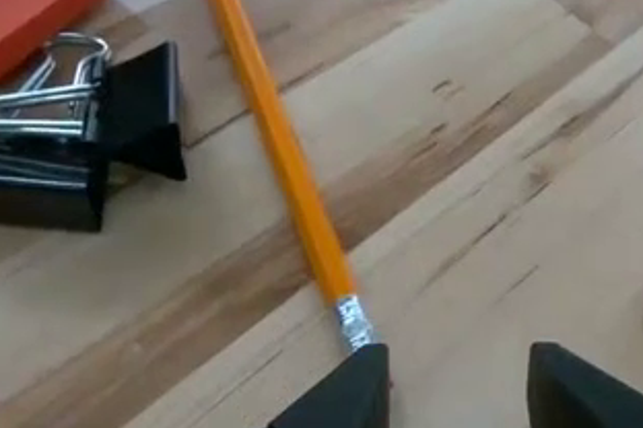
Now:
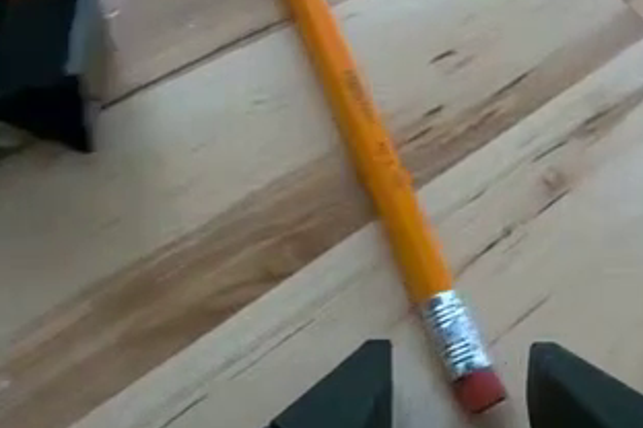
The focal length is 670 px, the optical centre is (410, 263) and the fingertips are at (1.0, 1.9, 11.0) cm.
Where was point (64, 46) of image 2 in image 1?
[166, 103]
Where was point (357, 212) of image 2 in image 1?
[383, 211]
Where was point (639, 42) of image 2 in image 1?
[603, 58]
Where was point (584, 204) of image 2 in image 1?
[564, 191]
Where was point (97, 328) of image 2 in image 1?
[201, 306]
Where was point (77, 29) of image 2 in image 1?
[170, 91]
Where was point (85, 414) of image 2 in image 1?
[198, 368]
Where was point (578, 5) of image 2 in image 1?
[549, 33]
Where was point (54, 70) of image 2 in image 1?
[158, 127]
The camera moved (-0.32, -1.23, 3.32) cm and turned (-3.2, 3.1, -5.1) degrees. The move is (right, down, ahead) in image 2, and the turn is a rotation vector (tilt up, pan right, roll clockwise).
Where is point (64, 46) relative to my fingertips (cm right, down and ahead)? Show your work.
In image 1: (166, 103)
Lens distortion: small
Without the rotation = (166, 103) rotated by (3.2, -3.1, 5.1) degrees = (137, 35)
Parallax in x = 137 - 64 = 73 px
Pixels from centre = 137 - 410 = -273 px
Depth = (focal length * move right - pixels from centre * move ahead) / parallax = (670 * (-0.32) - (-273) * 3.32) / 73 = (-214.4 - (-906.36)) / 73 = 691.96 / 73 = 9.5 cm
Right of the camera = (x - centre x) * depth / focal length = (64 - 410) * 9.5 / 670 = -4.9 cm
Down from the camera = (y - centre y) * depth / focal length = (46 - 263) * 9.5 / 670 = -3.1 cm
Offset = (right, down, depth) - fingertips = (-4.9, -3.1, 9.5) - (1.0, 1.9, 11.0) = (-5.9, -5.0, -1.5) cm
Would closing now pinch that exact spot? no
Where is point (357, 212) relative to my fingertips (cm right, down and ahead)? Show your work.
In image 1: (383, 211)
Lens distortion: small
Without the rotation = (383, 211) rotated by (3.2, -3.1, 5.1) degrees = (353, 169)
Parallax in y = 169 - 212 = -43 px
Pixels from centre = 169 - 263 = -94 px
Depth = (focal length * move down - pixels from centre * move ahead) / parallax = (670 * (-1.23) - (-94) * 3.32) / (-43) = (-824.1 - (-312.08)) / (-43) = -512.02 / (-43) = 11.9 cm
Right of the camera = (x - centre x) * depth / focal length = (357 - 410) * 11.9 / 670 = -0.9 cm
Down from the camera = (y - centre y) * depth / focal length = (212 - 263) * 11.9 / 670 = -0.9 cm
Offset = (right, down, depth) - fingertips = (-0.9, -0.9, 11.9) - (1.0, 1.9, 11.0) = (-1.9, -2.8, 0.9) cm
Would closing now pinch that exact spot? no
